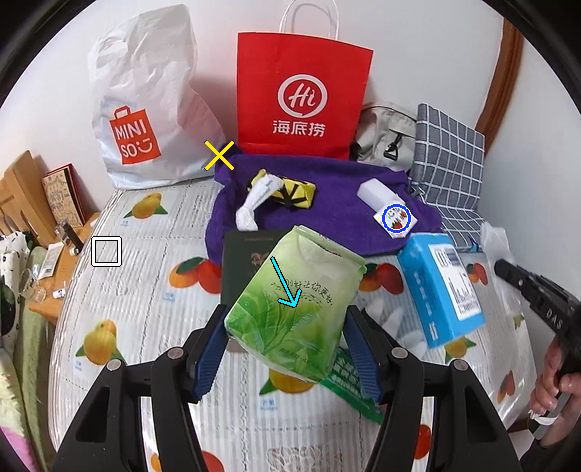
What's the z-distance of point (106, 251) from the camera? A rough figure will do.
271 mm.
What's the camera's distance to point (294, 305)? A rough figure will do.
106 mm.
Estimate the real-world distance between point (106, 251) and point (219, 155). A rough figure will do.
264 mm.
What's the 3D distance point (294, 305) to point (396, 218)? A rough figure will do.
307 mm.
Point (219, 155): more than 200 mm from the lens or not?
Yes.
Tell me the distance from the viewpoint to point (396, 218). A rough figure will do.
341 mm.
